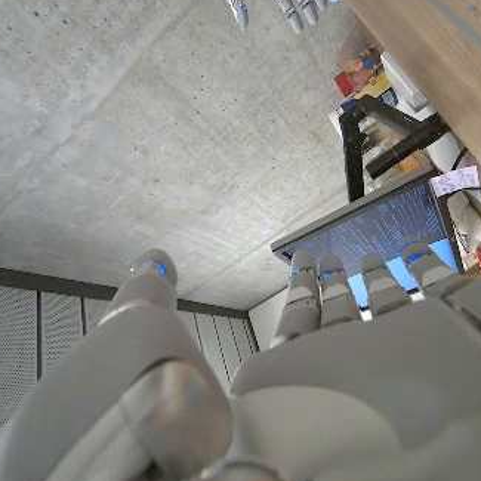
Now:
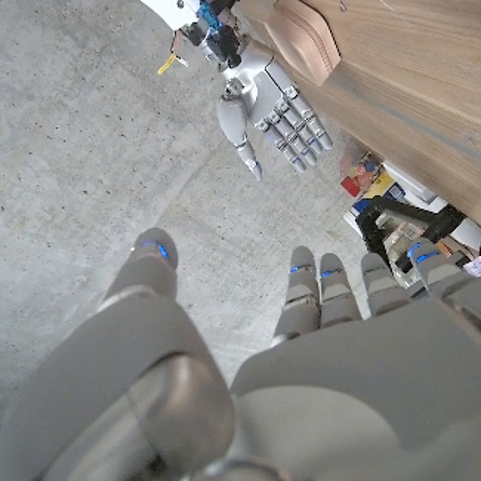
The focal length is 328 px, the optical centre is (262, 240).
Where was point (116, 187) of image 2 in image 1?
[75, 17]
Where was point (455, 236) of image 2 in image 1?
[431, 149]
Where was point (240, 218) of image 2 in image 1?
[219, 93]
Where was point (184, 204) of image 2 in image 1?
[156, 61]
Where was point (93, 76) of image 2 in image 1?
out of view
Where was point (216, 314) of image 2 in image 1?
[184, 195]
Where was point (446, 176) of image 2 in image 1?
[439, 72]
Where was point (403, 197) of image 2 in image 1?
[394, 104]
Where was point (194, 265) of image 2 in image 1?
[164, 136]
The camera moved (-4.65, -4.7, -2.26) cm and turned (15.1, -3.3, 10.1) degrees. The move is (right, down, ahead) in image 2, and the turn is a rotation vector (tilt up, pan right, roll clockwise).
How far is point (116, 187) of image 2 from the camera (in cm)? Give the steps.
Same point in image 1: (75, 17)
Lens distortion: small, but non-square pixels can throw off triangulation
Depth ~ 91.2 cm
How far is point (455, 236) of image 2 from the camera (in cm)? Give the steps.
Same point in image 1: (431, 149)
Lens distortion: small, but non-square pixels can throw off triangulation
Depth ~ 78.7 cm
